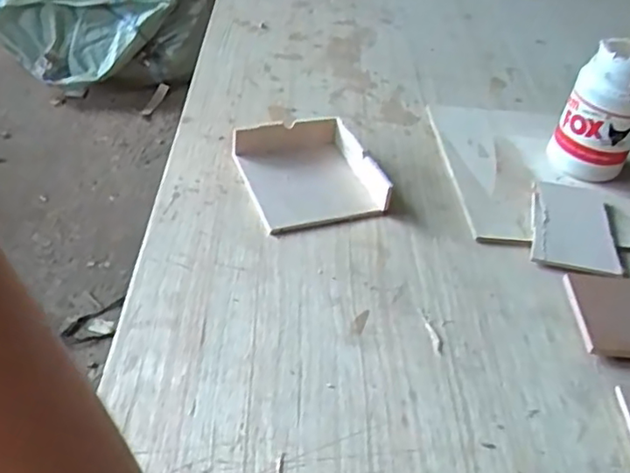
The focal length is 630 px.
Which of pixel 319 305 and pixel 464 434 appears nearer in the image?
pixel 464 434

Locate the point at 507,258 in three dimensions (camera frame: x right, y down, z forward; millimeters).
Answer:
(175, 20, 572)

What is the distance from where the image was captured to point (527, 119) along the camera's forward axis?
0.749 m

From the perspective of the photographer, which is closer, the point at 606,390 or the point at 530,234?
the point at 606,390

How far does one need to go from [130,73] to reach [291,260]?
5.528ft

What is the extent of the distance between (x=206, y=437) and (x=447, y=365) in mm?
186

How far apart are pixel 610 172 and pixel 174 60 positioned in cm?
155.0

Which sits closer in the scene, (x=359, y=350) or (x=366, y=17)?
(x=359, y=350)

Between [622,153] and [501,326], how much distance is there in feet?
0.894

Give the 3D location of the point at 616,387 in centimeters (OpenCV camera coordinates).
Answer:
(22.3, 11.2, 46.7)

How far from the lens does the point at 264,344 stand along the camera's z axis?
1.534ft

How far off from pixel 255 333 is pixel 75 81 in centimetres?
163.8

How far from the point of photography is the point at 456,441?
0.426m

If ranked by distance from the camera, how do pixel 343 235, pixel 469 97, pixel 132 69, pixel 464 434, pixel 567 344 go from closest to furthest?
pixel 464 434 → pixel 567 344 → pixel 343 235 → pixel 469 97 → pixel 132 69

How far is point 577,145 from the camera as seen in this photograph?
0.662 m

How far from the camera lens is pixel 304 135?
2.088ft

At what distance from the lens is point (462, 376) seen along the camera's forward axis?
1.539 feet

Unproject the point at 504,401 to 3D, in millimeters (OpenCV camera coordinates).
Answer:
(137, 119, 456)

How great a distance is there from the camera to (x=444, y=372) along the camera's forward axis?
46.8cm

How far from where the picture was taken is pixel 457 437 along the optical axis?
0.430 meters

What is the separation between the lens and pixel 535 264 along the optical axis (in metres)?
0.568

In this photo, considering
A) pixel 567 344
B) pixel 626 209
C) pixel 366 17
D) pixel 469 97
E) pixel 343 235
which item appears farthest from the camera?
pixel 366 17

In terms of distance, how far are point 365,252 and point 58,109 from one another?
1.619 meters
